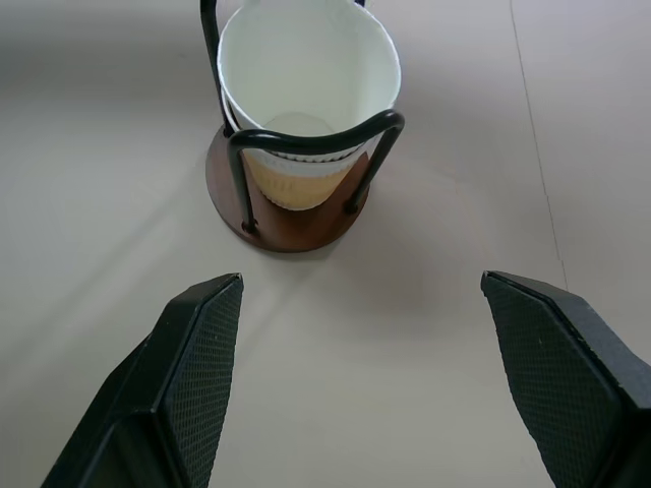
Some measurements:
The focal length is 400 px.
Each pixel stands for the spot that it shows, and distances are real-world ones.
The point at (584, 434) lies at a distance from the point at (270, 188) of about 7 in.
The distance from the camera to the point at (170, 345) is 3 in.
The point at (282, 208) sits 10 in from the camera.
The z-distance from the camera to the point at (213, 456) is 3 in.
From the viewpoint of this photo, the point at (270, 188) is 8 in away.
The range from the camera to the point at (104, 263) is 10 in.
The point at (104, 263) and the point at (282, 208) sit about 4 in from each other.
